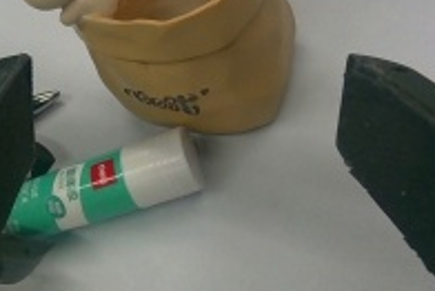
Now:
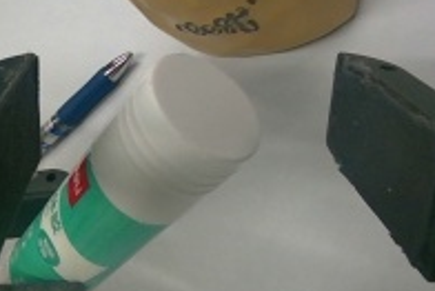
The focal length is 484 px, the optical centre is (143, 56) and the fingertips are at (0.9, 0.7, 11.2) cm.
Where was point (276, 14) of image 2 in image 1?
[217, 107]
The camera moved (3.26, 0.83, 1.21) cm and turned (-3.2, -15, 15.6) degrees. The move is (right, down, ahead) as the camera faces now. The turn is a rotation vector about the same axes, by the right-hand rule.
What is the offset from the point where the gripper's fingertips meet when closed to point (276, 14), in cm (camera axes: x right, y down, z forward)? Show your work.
In image 1: (217, 107)
Lens distortion: small
Corrected for the turn = (217, 107) rotated by (3.2, 15, -15.6) degrees = (362, 41)
Parallax in x = 362 - 276 = 86 px
Pixels from centre = 362 - 143 = 219 px
Depth = (focal length × move right - pixels from centre × move ahead) / parallax = (484 × 3.26 - 219 × 1.21) / 86 = (1577.84 - 264.99) / 86 = 1312.85 / 86 = 15.3 cm
Right of the camera = (x - centre x) × depth / focal length = (276 - 143) × 15.3 / 484 = 4.2 cm
Down from the camera = (y - centre y) × depth / focal length = (14 - 56) × 15.3 / 484 = -1.3 cm
Offset = (right, down, depth) - fingertips = (4.2, -1.3, 15.3) - (0.9, 0.7, 11.2) = (3.3, -2.0, 4.1) cm
Is that point where the fingertips would close? no
